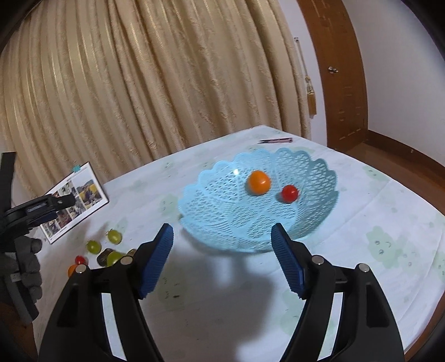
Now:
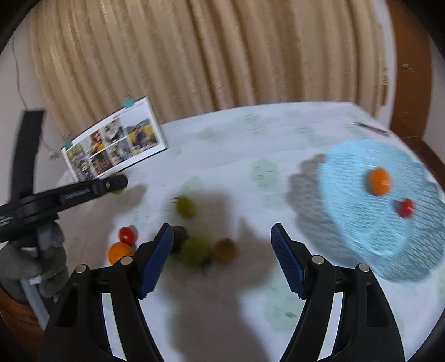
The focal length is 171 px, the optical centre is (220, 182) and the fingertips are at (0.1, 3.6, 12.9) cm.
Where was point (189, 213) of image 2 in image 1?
[116, 240]
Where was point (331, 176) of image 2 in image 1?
[208, 192]
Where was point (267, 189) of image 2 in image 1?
[167, 215]
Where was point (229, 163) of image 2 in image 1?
[147, 203]
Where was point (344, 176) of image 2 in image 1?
[222, 189]
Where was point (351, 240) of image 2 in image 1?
[227, 236]
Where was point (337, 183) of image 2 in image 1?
[215, 196]
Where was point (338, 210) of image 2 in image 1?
[216, 217]
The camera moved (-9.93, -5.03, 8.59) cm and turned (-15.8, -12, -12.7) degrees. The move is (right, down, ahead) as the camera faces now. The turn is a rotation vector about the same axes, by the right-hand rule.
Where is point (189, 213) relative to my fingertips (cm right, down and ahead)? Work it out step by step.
In image 1: (116, 240)
Lens distortion: too large to triangulate
Depth by eye ≈ 21.9 cm
Right of the camera ≈ -4.1 cm
Down from the camera ≈ 4.1 cm
Offset = (right, down, depth) − fingertips = (-4.1, 4.1, 21.9) − (0.1, 3.6, 12.9) = (-4.2, 0.5, 9.0) cm
Between the fingers? no
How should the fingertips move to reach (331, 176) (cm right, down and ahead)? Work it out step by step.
In image 1: (208, 192)
Lens distortion: too large to triangulate
Depth by eye ≈ 17.3 cm
Right of the camera ≈ 13.3 cm
Down from the camera ≈ -0.8 cm
Offset = (right, down, depth) − fingertips = (13.3, -0.8, 17.3) − (0.1, 3.6, 12.9) = (13.2, -4.4, 4.4) cm
Between the fingers? no
